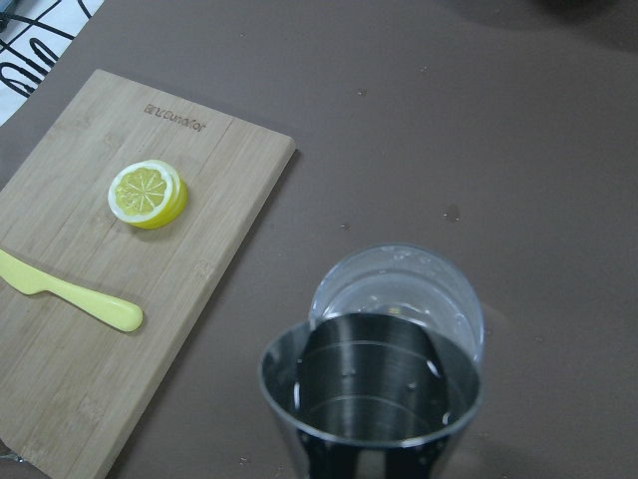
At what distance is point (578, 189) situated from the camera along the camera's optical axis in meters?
0.383

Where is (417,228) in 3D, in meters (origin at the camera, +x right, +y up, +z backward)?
(0.082, 0.012, -0.390)

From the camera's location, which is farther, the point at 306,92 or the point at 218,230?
the point at 306,92

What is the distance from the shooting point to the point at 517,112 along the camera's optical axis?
16.47 inches

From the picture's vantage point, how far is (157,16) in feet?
1.733

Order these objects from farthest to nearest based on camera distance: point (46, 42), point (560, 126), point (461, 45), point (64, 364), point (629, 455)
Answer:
point (46, 42) > point (461, 45) > point (560, 126) > point (64, 364) > point (629, 455)

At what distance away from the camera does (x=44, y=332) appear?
38.0 cm

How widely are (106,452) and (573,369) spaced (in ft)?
1.132

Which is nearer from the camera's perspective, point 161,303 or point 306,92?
point 161,303

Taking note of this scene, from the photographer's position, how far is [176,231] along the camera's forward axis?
40.0cm

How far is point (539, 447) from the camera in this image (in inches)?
12.47

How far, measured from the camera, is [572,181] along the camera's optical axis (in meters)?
0.386

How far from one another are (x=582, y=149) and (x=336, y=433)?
349 mm

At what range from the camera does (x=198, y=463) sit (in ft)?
1.126

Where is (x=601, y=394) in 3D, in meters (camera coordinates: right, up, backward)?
(0.198, -0.107, -0.324)

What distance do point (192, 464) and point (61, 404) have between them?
0.113m

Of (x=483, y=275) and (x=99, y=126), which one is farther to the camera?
(x=99, y=126)

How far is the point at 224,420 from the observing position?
0.352 metres

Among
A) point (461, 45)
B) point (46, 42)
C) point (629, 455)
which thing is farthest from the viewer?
point (46, 42)

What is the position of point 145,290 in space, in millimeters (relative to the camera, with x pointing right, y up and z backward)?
(-144, -40, -383)

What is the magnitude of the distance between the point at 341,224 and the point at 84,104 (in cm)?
29.5

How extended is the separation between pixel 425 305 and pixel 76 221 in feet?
1.158

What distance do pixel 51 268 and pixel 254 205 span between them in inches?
7.28
